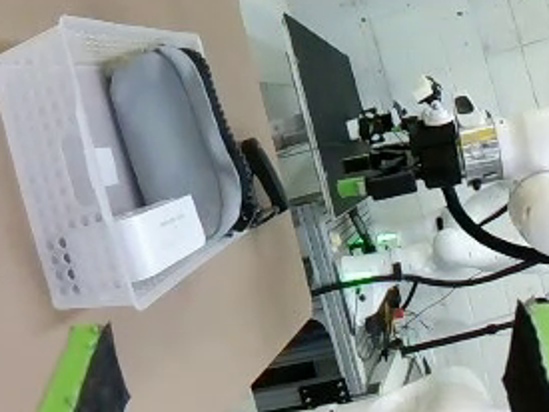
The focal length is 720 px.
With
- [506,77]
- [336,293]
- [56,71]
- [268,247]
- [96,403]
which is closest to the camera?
[96,403]

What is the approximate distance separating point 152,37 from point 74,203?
0.204 meters

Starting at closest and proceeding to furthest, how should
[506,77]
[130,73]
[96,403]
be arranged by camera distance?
[96,403] < [130,73] < [506,77]

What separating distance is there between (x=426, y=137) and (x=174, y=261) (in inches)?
18.35

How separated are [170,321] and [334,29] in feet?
10.307

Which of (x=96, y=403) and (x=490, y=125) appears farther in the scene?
(x=490, y=125)

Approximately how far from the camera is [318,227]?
2097 millimetres

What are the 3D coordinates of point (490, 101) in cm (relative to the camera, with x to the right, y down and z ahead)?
(106.9, -50.1, 344.4)

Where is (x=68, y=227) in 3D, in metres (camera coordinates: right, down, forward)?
(-0.147, 0.017, 0.506)

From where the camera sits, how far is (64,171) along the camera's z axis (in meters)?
0.497

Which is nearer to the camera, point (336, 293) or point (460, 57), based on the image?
point (336, 293)

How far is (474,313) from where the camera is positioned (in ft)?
10.689

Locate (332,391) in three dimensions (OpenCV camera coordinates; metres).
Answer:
(0.177, 0.569, 2.172)

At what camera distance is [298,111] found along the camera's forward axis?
215.5cm

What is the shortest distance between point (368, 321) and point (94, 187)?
6.057 ft

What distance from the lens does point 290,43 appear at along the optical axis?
81.55 inches

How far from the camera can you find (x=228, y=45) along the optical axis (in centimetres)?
107.7

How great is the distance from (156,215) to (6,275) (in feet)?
0.430

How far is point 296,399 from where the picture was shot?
7.270 ft

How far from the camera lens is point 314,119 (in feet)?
6.917

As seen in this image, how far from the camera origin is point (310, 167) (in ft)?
7.362

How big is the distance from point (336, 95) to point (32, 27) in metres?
2.047

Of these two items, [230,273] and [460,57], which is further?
[460,57]
